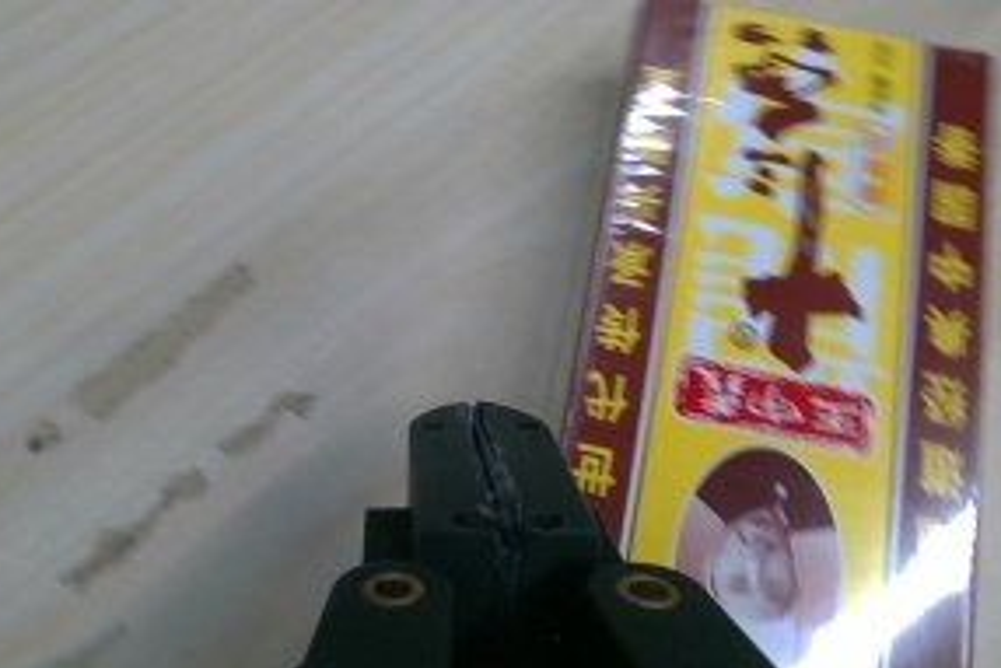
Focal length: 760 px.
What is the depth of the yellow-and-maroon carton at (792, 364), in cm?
12.2
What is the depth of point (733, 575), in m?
0.12
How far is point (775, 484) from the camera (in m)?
0.12
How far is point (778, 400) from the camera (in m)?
0.12
